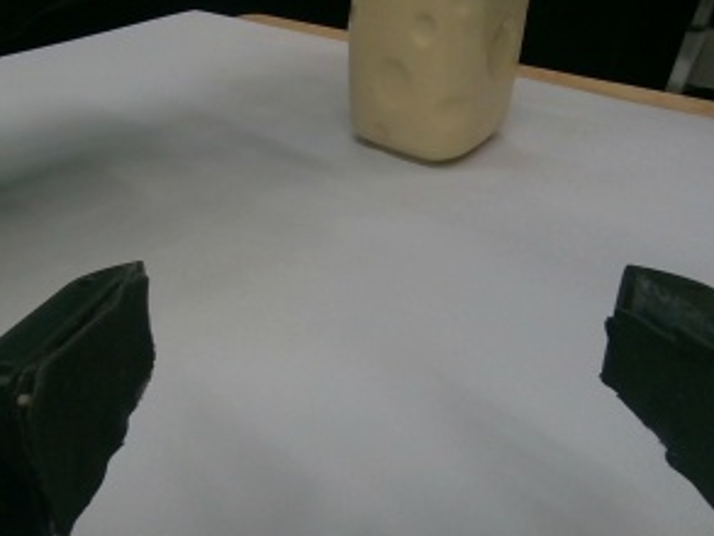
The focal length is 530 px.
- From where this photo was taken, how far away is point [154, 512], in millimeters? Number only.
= 151
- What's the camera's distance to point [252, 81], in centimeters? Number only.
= 44.4
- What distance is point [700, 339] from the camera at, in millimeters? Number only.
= 74
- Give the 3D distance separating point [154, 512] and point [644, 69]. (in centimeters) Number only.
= 177.1
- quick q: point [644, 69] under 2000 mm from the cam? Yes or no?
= Yes
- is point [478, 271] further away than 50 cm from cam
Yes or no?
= No
